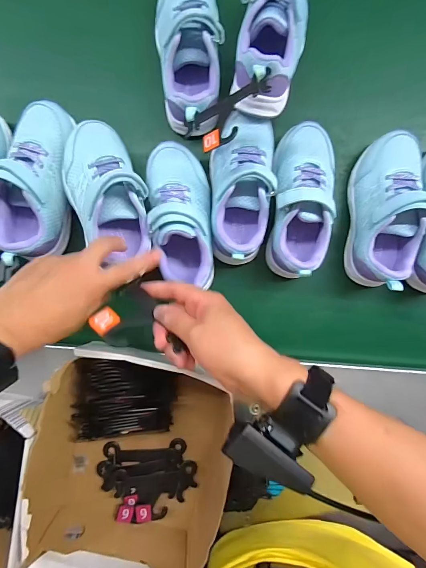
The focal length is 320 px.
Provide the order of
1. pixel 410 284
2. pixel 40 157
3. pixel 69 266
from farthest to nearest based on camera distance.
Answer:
pixel 410 284, pixel 40 157, pixel 69 266

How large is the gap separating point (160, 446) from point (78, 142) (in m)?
0.38

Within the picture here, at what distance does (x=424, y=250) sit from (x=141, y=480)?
45.3 cm

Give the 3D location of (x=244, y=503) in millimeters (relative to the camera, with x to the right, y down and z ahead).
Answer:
(40, 280, 407)

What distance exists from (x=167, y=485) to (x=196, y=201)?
1.172 feet

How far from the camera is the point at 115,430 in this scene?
1.135 ft

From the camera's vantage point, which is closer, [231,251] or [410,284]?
[231,251]

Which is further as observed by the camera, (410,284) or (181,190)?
(410,284)

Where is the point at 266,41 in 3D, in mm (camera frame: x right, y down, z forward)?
(59, -267, 351)

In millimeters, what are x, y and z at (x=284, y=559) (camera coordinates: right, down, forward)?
(72, 277, 320)

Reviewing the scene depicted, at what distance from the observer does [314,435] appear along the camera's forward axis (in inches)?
9.21

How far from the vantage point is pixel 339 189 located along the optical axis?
434 mm

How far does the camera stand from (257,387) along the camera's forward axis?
0.819 ft

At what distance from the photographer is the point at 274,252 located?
0.39 meters

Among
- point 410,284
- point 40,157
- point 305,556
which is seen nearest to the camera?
point 305,556

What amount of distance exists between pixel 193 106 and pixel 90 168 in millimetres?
133

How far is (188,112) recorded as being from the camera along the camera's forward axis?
0.35 m

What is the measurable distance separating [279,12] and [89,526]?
624mm

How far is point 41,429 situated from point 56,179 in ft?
0.91

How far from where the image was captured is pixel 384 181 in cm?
38.0

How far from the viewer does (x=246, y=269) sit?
43.1 centimetres

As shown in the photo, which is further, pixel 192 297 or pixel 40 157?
pixel 40 157

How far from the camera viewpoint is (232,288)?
0.43 m
